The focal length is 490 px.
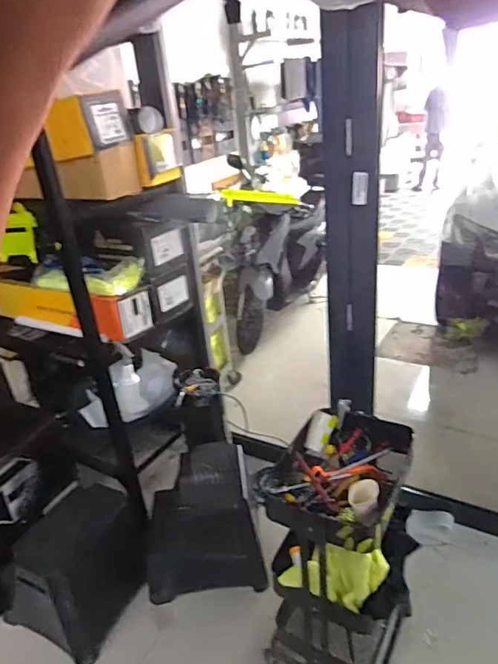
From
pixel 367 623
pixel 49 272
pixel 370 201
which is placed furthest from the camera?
pixel 49 272

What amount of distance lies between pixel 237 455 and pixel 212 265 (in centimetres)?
107.6

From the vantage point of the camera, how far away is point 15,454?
1740mm

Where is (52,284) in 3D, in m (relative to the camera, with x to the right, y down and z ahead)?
(-0.759, -0.183, 1.855)

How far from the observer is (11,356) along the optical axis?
216.2cm

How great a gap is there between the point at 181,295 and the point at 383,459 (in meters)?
1.040

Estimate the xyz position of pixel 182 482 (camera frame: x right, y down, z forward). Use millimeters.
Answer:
(-254, 573, 1826)

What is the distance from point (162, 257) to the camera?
1.891 metres

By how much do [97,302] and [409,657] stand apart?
160.5 cm

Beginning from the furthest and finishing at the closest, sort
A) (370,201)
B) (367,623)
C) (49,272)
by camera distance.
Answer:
1. (49,272)
2. (370,201)
3. (367,623)

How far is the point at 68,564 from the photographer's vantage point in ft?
5.593

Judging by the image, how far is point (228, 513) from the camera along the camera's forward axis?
5.829 feet

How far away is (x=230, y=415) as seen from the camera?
6.991ft

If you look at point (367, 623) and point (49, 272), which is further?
point (49, 272)

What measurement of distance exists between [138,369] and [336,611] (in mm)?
1424

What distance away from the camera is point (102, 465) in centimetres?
204.5

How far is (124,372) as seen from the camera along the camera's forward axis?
1806 millimetres

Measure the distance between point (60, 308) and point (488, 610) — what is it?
201.4 centimetres

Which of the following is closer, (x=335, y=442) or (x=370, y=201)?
(x=335, y=442)

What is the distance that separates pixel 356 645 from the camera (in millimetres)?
1450

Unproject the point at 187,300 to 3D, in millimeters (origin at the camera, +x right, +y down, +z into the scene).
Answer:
(-260, -130, 2023)

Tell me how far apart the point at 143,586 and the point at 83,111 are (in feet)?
5.499
